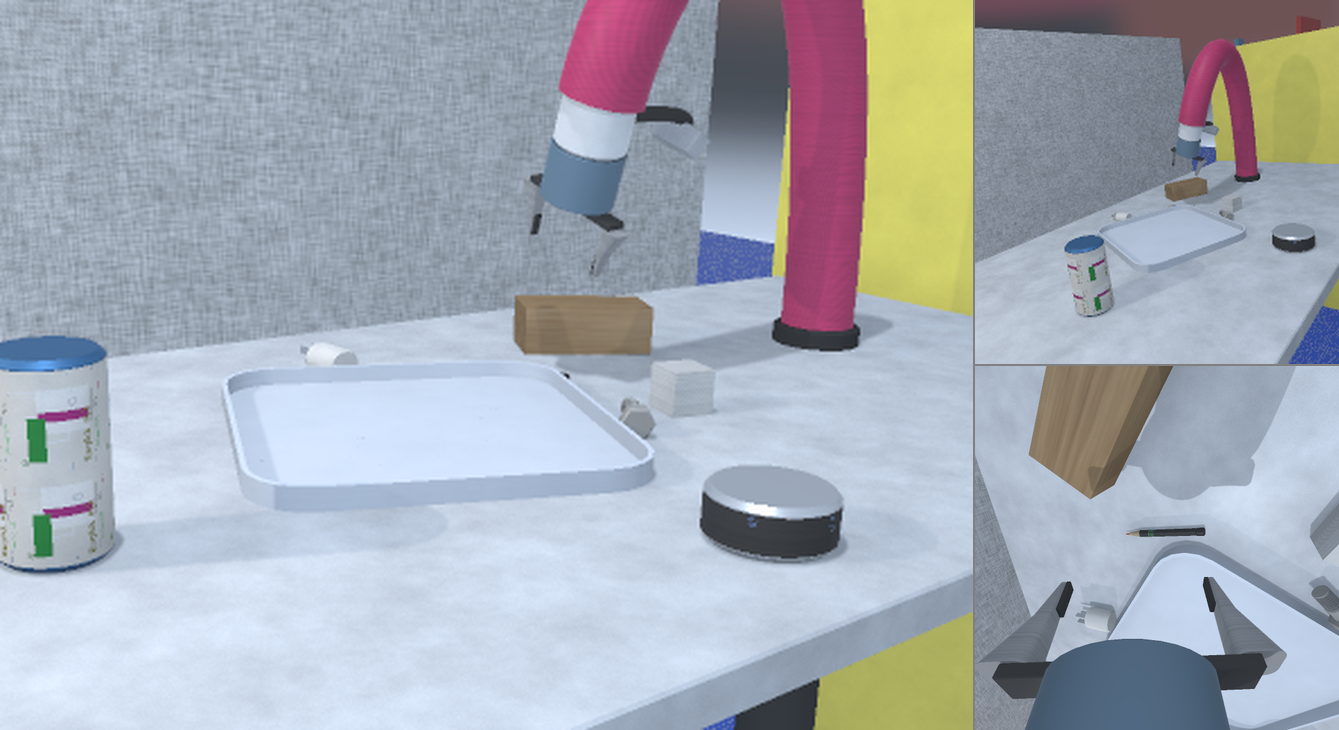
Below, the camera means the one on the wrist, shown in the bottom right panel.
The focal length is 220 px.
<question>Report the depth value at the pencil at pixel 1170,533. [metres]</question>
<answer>0.232 metres</answer>
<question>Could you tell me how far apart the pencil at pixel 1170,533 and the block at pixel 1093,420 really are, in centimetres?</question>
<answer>12.0 centimetres</answer>
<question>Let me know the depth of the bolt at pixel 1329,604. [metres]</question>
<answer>0.206 metres</answer>
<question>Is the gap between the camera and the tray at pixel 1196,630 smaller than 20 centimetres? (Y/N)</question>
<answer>N</answer>
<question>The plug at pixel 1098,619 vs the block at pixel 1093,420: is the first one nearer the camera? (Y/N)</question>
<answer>N</answer>
